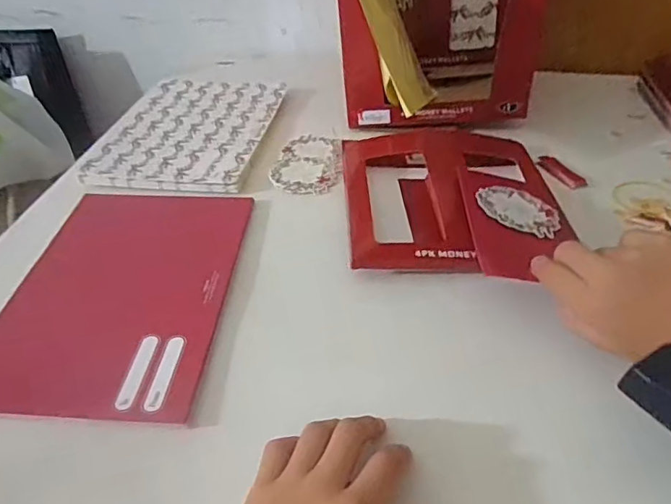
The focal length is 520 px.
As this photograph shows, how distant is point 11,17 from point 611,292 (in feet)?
3.290

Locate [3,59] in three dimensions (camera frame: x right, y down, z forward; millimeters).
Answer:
(-521, -299, 819)

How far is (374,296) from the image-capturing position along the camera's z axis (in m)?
0.391

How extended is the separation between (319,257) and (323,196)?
0.350 ft

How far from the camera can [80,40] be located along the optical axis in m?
0.876

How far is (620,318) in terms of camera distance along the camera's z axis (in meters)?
0.311

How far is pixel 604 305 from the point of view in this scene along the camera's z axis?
31.5 centimetres

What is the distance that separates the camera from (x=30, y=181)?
772 mm

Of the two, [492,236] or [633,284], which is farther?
[492,236]

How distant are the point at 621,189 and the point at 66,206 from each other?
0.550m

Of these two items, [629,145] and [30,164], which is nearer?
[629,145]

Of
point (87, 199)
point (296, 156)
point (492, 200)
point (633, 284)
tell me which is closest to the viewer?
point (633, 284)

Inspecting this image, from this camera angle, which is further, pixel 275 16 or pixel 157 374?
pixel 275 16

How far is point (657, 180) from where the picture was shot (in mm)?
557

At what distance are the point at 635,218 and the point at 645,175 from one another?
0.096m

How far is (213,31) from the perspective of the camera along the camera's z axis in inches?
33.10

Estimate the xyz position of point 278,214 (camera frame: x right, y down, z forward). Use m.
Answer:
(-0.056, -0.034, 0.498)

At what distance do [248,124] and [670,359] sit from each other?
505 mm

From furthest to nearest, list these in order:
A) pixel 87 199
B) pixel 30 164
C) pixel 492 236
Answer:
1. pixel 30 164
2. pixel 87 199
3. pixel 492 236

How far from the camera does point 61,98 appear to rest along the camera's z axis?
2.936 ft

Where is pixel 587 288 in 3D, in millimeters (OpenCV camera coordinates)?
(151, 23, 319)

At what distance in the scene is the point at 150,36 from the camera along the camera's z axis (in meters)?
0.864

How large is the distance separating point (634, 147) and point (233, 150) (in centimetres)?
45.5
